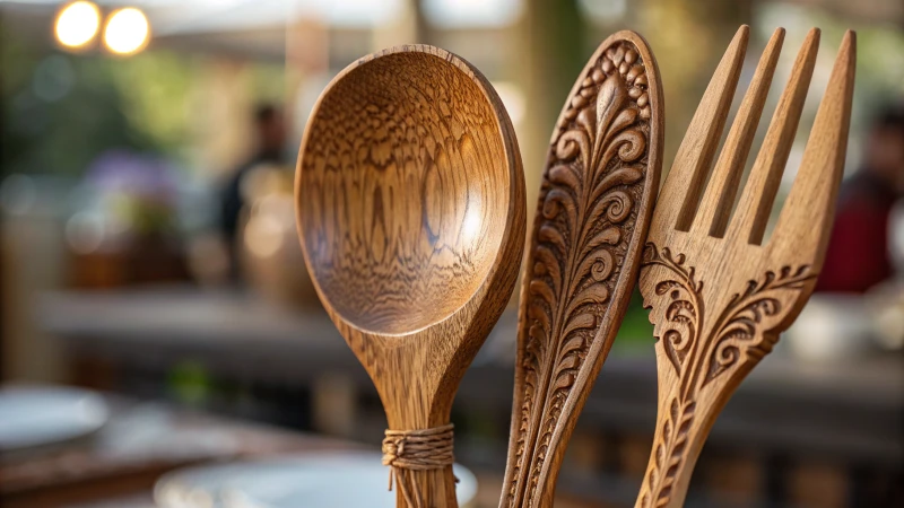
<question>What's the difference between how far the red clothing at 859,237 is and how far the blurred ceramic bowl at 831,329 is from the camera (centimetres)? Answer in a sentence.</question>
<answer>Compared with the blurred ceramic bowl at 831,329, the red clothing at 859,237 is farther from the lens by 109 centimetres.</answer>
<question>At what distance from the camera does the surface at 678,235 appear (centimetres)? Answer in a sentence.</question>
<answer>From where the picture was taken, the surface at 678,235 is about 185 centimetres away.</answer>
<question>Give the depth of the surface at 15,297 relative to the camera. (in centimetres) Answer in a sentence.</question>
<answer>The distance from the camera to the surface at 15,297 is 618 centimetres.</answer>
